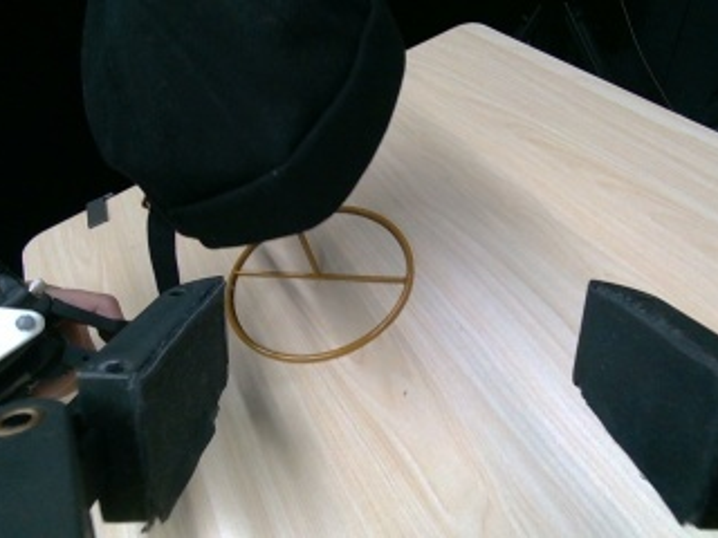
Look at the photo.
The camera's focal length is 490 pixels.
Q1. Looking at this photo, is pixel (194,144) farther from the camera than pixel (420,409)?
1. No 2. Yes
A1. 1

Q2. Looking at this photo, is the black hat near (236,110) farther from the camera than pixel (427,216)?
1. No 2. Yes
A2. 1

Q3. Looking at this photo, is pixel (364,368) farther from the camera than pixel (384,153)?
1. Yes 2. No
A3. 2

Q4. Looking at this photo, is pixel (369,411) farther from the camera than pixel (510,198)?
1. No 2. Yes
A4. 1

Q5. How far do you reckon pixel (427,216) is from the black hat near (236,110)?
1. 0.576 meters 2. 0.382 meters 3. 0.867 meters 4. 0.254 meters
A5. 4

